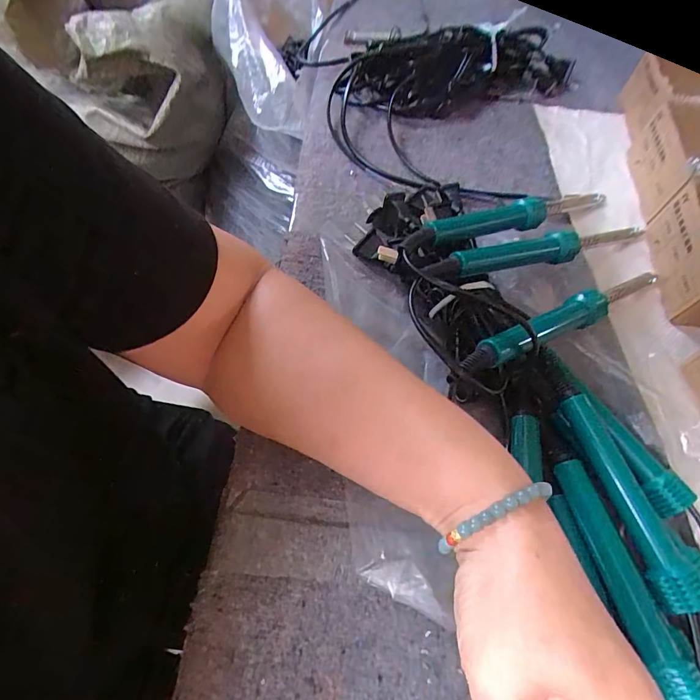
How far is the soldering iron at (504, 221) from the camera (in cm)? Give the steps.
Edge pixels: (402, 244), (603, 196)
Actual size parallel to the image plane ≈ 16.1 cm
Apparent size = √((603 − 402)² + (244 − 196)²) = 207 px
Focal length ≈ 430 px
Distance = focal length × actual size ÷ apparent size = 430 × 16.1 ÷ 207 = 33.4 cm
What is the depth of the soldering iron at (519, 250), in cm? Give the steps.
Edge pixels: (421, 270), (642, 233)
Actual size parallel to the image plane ≈ 16.6 cm
Apparent size = √((642 − 421)² + (270 − 233)²) = 224 px
Distance = focal length × actual size ÷ apparent size = 430 × 16.6 ÷ 224 = 31.9 cm
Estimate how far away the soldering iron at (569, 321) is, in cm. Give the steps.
Edge pixels: (461, 364), (657, 277)
Actual size parallel to the image plane ≈ 14.4 cm
Apparent size = √((657 − 461)² + (364 − 277)²) = 214 px
Distance = focal length × actual size ÷ apparent size = 430 × 14.4 ÷ 214 = 28.9 cm
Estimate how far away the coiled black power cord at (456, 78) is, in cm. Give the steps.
Edge pixels: (348, 100), (572, 61)
Actual size parallel to the image plane ≈ 22.4 cm
Apparent size = √((572 − 348)² + (100 − 61)²) = 227 px
Distance = focal length × actual size ÷ apparent size = 430 × 22.4 ÷ 227 = 42.4 cm
